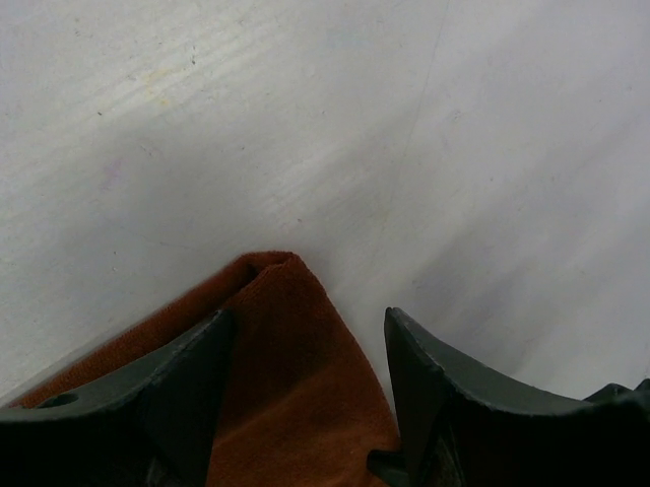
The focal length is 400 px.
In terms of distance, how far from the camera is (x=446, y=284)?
20.7 centimetres

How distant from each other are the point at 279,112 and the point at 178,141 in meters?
0.04

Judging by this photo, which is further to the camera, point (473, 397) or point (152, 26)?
point (152, 26)

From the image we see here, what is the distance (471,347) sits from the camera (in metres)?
0.23

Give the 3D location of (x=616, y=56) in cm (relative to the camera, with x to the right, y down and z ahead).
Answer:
(16.0, -10.7, 21.9)

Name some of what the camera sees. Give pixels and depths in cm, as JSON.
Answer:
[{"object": "rust-brown towel", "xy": [284, 386], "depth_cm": 16.6}]

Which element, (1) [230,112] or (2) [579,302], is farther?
(2) [579,302]

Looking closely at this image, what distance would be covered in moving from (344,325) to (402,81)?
10.9 cm

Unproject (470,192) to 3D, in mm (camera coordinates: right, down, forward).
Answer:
(70, -28, 199)

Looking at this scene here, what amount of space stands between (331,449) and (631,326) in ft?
0.82

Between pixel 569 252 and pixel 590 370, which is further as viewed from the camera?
pixel 590 370

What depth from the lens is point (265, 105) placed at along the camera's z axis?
150 millimetres

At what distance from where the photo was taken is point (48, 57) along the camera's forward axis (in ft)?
0.40

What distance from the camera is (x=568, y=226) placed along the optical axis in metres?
0.24

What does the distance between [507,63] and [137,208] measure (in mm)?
179

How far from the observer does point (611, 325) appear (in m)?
0.28

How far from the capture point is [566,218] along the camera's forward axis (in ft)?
0.77

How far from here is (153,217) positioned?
0.14 meters
